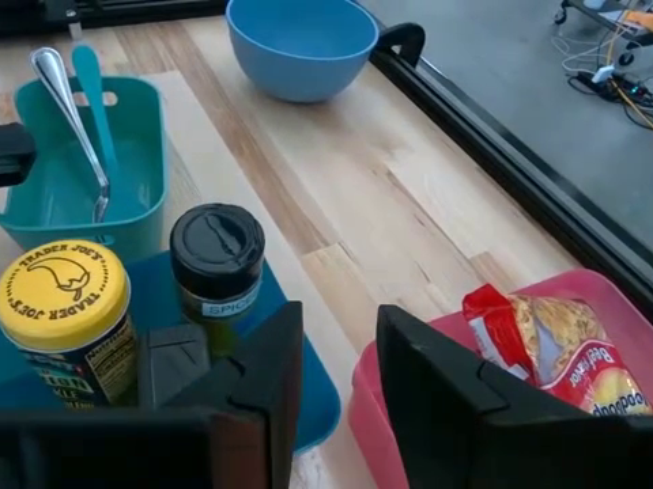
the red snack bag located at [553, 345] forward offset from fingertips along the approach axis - 3.6 in
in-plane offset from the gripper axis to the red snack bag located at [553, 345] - Right: 4.5 in, then down: 2.7 in
